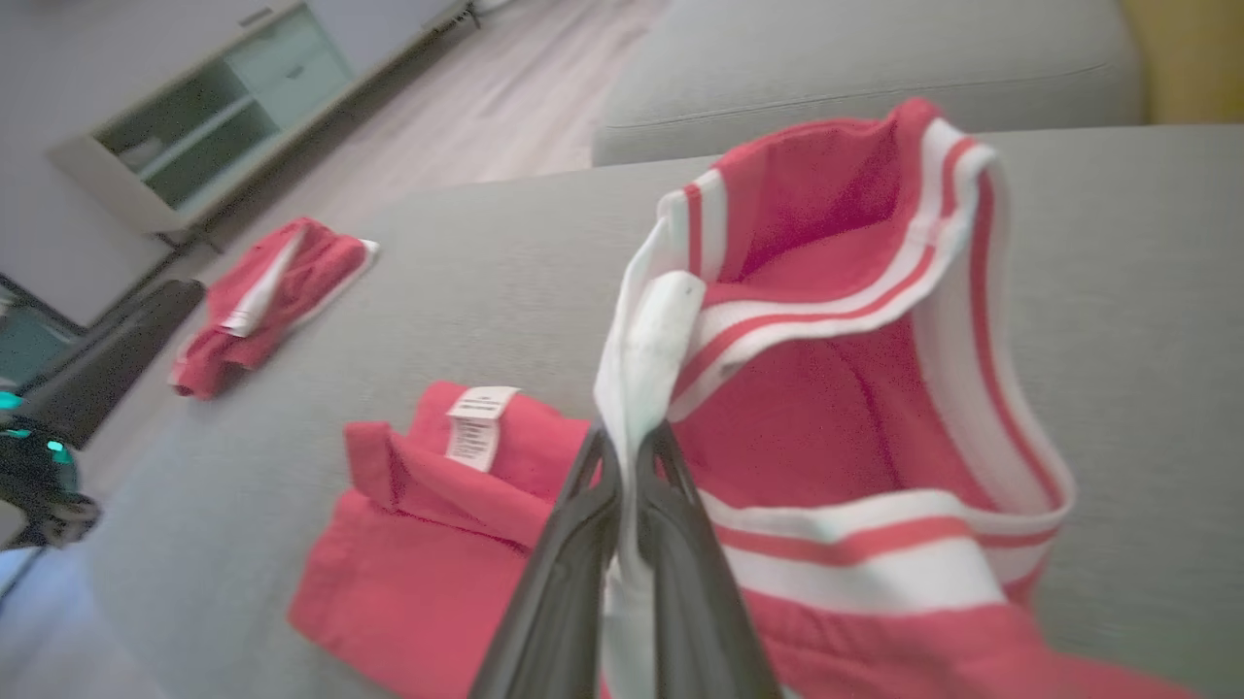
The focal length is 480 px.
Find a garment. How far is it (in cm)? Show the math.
Location: (308, 260)
Endpoints: (171, 383), (336, 233)
Apparent span = √((336 - 171)² + (383 - 233)²) = 223 px
Physical span ≈ 18.9 cm
Distance from the camera = focal length × physical span / apparent span = 480 × 18.9 / 223 = 40.7 cm
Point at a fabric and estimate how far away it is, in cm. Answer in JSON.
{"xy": [744, 66], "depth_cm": 51.4}
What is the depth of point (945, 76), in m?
0.42
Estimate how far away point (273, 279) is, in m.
0.40
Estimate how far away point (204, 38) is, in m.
1.87
